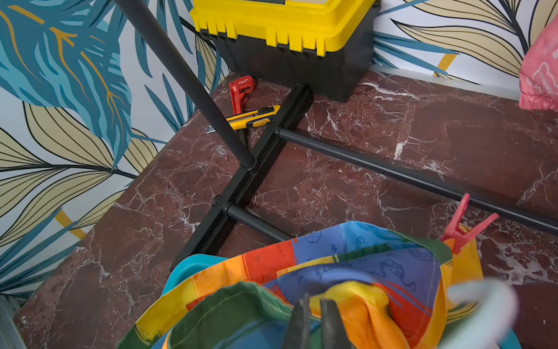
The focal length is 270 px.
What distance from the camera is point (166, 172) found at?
0.590 meters

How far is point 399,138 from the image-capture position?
44.1 cm

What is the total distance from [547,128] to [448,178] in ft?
0.565

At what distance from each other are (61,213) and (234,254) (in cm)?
38.9

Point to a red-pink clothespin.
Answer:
(455, 230)

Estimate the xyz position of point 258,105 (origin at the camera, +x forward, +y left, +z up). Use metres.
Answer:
(0.600, 0.042, 0.143)

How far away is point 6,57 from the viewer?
0.455 m

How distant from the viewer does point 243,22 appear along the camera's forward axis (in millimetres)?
483

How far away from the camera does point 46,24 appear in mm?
471

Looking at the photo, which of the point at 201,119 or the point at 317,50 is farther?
the point at 201,119

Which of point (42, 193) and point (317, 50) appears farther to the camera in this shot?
point (42, 193)

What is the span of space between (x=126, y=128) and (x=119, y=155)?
0.058m

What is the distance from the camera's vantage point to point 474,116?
0.411 m

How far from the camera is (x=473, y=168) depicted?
0.372m

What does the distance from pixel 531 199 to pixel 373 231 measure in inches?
10.70

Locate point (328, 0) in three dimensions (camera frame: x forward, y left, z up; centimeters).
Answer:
(39.3, -7.7, 24.9)

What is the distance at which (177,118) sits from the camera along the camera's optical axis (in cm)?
70.6

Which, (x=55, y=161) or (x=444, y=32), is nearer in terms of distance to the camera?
(x=444, y=32)
